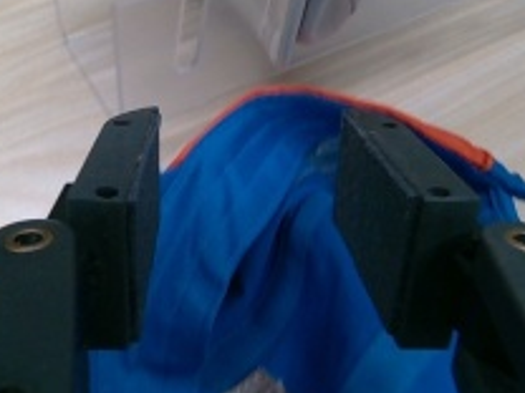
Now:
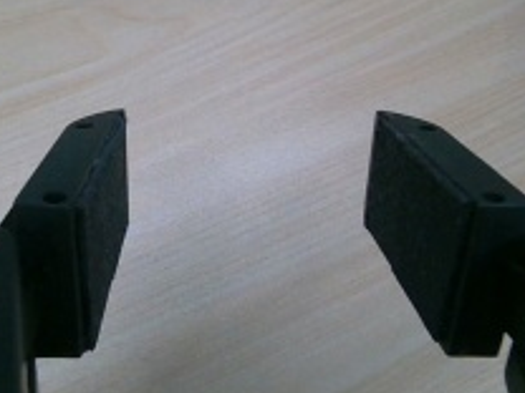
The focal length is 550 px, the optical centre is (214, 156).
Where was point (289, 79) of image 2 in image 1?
hidden
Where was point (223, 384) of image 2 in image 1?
out of view
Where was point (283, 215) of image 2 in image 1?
out of view
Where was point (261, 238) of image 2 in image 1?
out of view
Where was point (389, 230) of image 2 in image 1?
on the gripper
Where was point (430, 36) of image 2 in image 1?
hidden
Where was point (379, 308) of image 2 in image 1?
out of view
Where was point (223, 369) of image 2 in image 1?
out of view
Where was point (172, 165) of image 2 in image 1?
out of view
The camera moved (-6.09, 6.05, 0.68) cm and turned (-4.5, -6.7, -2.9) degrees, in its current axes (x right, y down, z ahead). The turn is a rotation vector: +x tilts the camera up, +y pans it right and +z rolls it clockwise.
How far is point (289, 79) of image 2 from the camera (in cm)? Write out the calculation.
In image 1: hidden, so can't triangulate
Depth by eye ~ 18.3 cm
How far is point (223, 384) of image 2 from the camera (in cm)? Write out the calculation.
In image 1: out of view, so can't triangulate
Depth by eye ~ 13.4 cm
